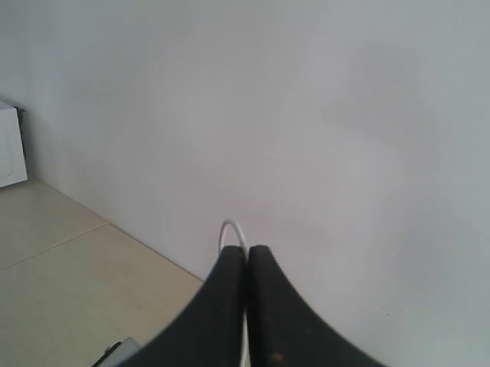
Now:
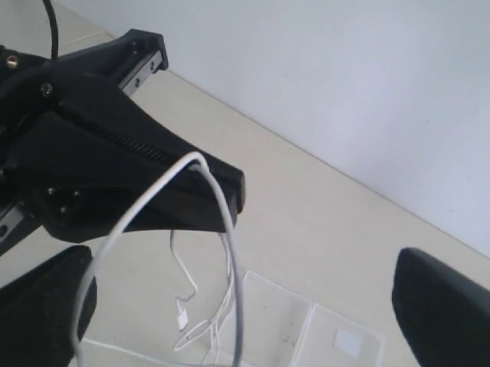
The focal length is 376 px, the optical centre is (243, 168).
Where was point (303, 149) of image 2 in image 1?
hidden
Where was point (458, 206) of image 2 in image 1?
out of view
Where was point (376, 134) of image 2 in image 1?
[348, 324]
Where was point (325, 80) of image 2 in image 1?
[298, 275]
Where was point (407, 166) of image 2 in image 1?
[380, 354]
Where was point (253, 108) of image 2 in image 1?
hidden
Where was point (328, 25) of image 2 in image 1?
[295, 234]
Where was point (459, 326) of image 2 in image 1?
on the gripper
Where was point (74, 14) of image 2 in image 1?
[83, 209]
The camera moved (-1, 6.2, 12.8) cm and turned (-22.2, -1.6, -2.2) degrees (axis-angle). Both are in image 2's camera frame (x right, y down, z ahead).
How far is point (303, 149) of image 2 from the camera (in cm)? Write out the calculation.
Same point in image 1: hidden, so can't triangulate
Estimated depth ≈ 71.9 cm
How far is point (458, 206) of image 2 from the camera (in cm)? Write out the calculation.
Same point in image 1: out of view, so can't triangulate
Estimated depth ≈ 56.8 cm
